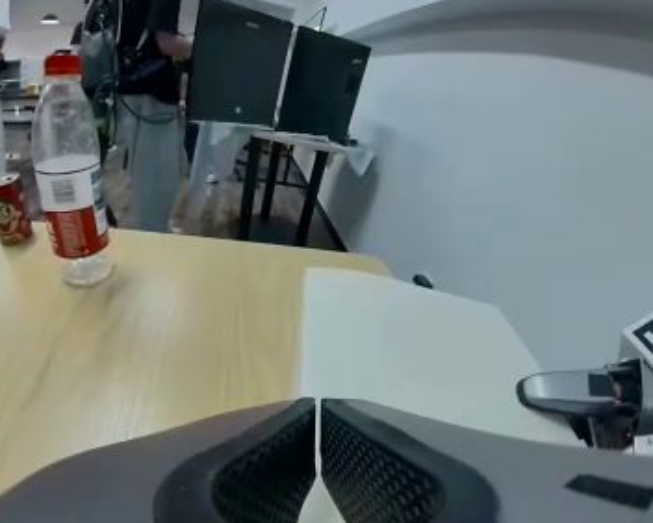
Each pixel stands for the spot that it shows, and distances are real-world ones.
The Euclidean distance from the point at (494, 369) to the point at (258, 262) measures 30.2 cm.
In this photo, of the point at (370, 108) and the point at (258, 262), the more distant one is the point at (370, 108).
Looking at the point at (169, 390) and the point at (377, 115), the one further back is the point at (377, 115).
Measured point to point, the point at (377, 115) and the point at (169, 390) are 175.3 cm apart.
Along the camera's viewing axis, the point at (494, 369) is 23.2 cm out.
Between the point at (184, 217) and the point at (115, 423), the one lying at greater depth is the point at (184, 217).
